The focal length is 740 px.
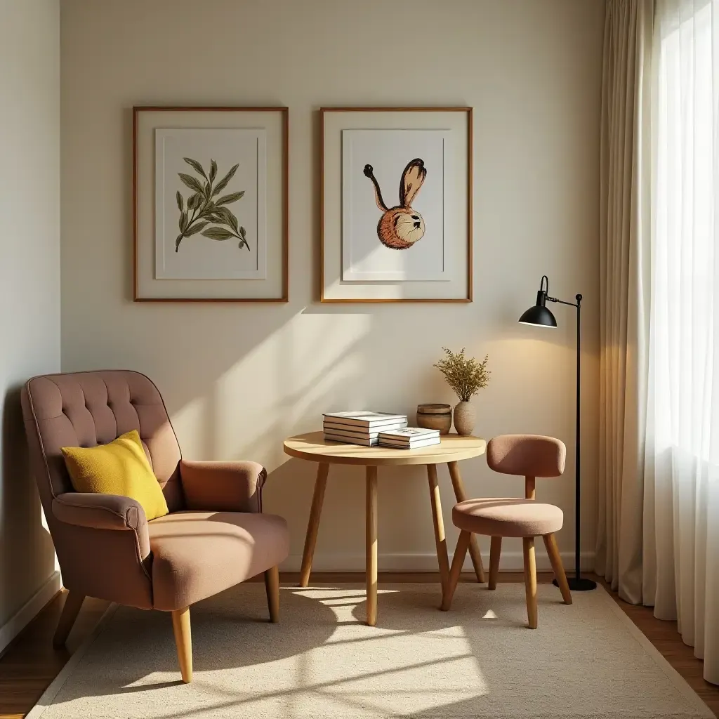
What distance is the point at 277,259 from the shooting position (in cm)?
358

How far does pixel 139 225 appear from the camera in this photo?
3549 millimetres

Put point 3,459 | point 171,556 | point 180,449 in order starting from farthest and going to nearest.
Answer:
point 180,449 > point 3,459 > point 171,556

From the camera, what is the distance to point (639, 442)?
3158 mm

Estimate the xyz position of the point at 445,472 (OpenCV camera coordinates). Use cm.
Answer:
(43, 56, 366)

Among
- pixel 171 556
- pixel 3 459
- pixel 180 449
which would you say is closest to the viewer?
pixel 171 556

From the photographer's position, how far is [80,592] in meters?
2.65

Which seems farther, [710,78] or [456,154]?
[456,154]

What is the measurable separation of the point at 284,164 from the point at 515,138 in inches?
44.4

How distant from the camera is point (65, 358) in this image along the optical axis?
356 cm

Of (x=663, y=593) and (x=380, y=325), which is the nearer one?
(x=663, y=593)

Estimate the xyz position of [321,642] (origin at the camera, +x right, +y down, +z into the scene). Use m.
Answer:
(-0.14, 1.06, 2.76)

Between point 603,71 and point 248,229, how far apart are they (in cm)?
186

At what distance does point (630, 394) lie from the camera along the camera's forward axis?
3.21 meters

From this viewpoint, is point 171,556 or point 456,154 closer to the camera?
point 171,556

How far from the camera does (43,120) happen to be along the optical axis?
3.30 metres

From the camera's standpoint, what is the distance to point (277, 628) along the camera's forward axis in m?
2.89

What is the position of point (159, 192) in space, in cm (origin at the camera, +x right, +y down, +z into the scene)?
(-96, -80, 354)

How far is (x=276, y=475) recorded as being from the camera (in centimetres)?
363

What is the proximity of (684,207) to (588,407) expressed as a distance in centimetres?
118

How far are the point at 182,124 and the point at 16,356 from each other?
4.44 ft

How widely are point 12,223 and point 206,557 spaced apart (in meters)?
1.57

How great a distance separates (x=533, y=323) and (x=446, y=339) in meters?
0.49
